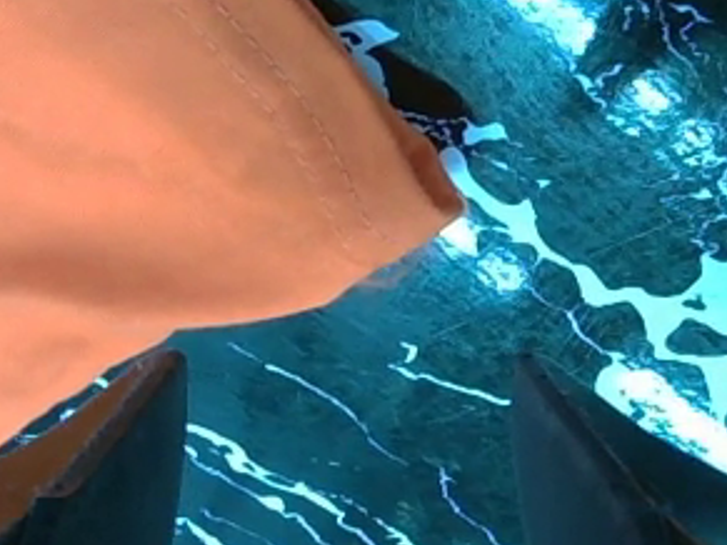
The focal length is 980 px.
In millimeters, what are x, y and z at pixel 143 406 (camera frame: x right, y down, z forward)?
(-27, 16, 121)

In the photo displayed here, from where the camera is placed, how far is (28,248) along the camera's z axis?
22.0 centimetres

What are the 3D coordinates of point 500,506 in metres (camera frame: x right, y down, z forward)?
(0.035, 0.059, 0.248)

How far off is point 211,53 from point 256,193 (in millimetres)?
29

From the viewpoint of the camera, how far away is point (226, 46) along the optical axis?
0.539 ft

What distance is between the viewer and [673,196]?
16.7cm

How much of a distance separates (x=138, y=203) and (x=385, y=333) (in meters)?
0.06

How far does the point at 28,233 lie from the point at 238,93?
0.07m

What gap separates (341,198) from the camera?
0.17m

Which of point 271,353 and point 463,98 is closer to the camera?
point 463,98

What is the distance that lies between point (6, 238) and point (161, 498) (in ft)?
0.36

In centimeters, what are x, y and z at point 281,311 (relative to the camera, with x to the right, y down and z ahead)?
(-1.6, 0.7, 19.2)

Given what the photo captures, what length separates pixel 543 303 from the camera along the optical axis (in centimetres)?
19.3

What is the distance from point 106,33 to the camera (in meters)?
0.17

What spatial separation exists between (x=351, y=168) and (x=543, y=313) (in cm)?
5.4

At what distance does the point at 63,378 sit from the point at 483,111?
0.14m

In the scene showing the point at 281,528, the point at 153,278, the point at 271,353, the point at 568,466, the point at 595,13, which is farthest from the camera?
the point at 281,528

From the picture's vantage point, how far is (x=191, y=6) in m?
0.16

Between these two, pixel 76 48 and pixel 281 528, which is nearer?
pixel 76 48

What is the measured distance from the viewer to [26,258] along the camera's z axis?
22.2cm

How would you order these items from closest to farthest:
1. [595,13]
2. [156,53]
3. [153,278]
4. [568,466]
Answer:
1. [568,466]
2. [595,13]
3. [156,53]
4. [153,278]

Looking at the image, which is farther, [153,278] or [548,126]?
[153,278]

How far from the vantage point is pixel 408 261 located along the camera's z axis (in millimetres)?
193
